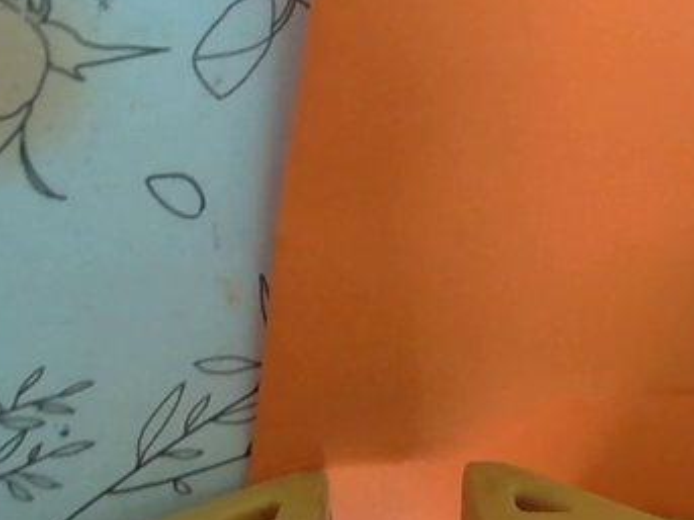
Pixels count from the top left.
Prompt: I'd like the distance from the camera to the spot at pixel column 177, row 359. Tell me briefly.
Response: It's 3.1 inches away.

Prompt: Does the spot at pixel column 389, row 300 lie farther from the camera than the spot at pixel column 575, row 470? Write 1 for yes and 0 for no.
Response: 0

Prompt: How far from the camera would you say the spot at pixel column 306, row 502 is? Tell me briefly.
Response: I'd say 3.4 inches.

Prompt: Which is nearer to the camera, would you say: the spot at pixel column 658, row 292 or the spot at pixel column 1, row 516? Tell me briefly.
Response: I'd say the spot at pixel column 1, row 516.

